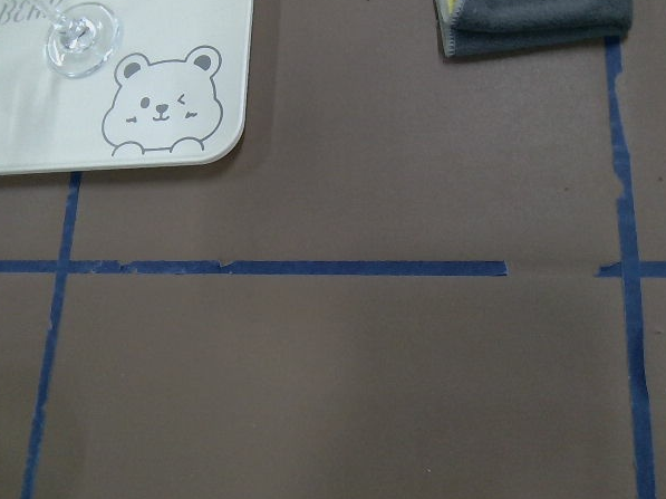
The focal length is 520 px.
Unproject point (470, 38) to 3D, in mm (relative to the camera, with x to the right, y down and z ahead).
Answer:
(96, -147, 362)

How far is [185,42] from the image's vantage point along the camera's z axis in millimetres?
418

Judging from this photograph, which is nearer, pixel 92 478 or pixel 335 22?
pixel 92 478

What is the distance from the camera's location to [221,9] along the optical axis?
41.9 centimetres

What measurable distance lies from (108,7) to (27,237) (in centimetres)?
20.8

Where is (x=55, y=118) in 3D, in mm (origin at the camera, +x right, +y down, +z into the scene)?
(-231, -109, 426)

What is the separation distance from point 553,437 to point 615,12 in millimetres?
276

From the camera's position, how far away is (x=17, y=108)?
436 millimetres

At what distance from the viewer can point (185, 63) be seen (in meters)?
0.41

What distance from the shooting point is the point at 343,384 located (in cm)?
33.6

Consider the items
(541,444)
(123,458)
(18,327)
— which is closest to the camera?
(541,444)

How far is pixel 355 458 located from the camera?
0.32 m

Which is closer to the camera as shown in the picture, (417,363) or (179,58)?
(417,363)

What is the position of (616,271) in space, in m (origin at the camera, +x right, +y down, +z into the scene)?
(0.174, 0.014, 0.319)

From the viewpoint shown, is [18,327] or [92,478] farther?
[18,327]

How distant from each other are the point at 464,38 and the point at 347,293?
0.20m

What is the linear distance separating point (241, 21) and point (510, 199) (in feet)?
0.82

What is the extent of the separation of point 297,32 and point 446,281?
22.5 cm

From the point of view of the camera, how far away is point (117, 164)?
0.40 m

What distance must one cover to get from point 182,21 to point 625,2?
32.9 cm

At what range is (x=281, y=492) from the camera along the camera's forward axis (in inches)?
12.92

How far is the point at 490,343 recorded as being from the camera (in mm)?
324

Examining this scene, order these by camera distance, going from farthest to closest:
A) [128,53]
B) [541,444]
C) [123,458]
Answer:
1. [128,53]
2. [123,458]
3. [541,444]
